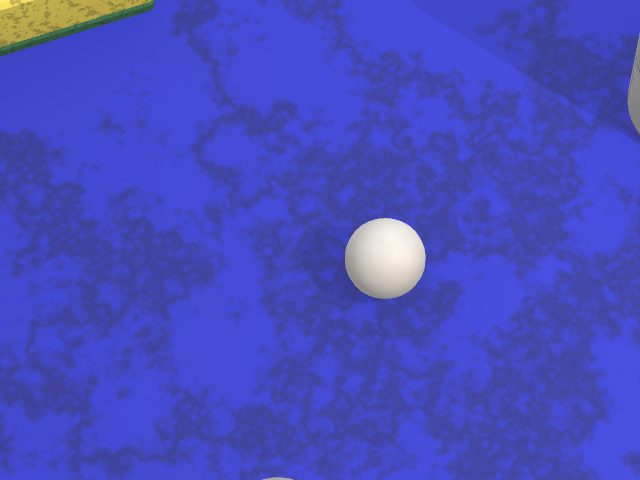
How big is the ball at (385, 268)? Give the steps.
Actual size ≈ 3.1 cm
Edges: (385, 218), (385, 298)
Size in the image = 298 − 218 = 80 px
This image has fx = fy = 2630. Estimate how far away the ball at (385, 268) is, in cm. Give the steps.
Distance = focal length × actual size / size in the image = 2630 × 3.1 / 80 = 101.9 cm
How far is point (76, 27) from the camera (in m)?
1.09
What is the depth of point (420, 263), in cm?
102.3
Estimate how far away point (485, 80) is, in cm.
108.5
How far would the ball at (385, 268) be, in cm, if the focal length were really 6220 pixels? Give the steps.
Distance = focal length × actual size / size in the image = 6220 × 3.1 / 80 = 241.0 cm
